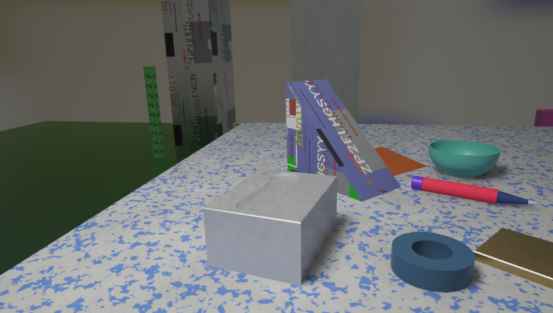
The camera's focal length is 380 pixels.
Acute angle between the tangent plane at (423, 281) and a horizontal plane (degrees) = 90
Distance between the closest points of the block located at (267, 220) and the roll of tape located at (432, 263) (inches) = 2.5
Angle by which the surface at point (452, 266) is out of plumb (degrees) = 90
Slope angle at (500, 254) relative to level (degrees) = 0
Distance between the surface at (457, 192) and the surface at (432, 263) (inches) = 8.0
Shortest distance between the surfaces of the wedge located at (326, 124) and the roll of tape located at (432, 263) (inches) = 4.8
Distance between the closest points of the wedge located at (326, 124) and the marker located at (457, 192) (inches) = 0.6
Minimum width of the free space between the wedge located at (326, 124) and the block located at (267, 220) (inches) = 3.0
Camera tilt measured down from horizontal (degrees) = 15
